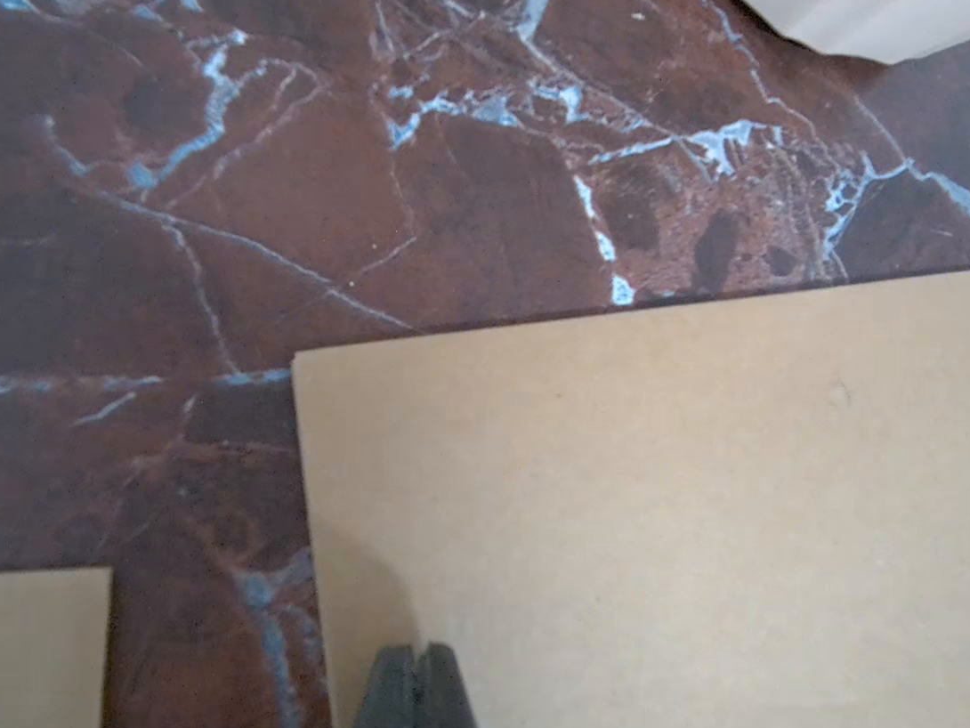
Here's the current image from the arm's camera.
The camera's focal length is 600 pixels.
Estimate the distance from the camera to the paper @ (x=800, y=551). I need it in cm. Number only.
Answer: 12.3
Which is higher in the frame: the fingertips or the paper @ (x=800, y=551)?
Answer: the paper @ (x=800, y=551)
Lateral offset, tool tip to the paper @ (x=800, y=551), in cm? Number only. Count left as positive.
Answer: -8.0
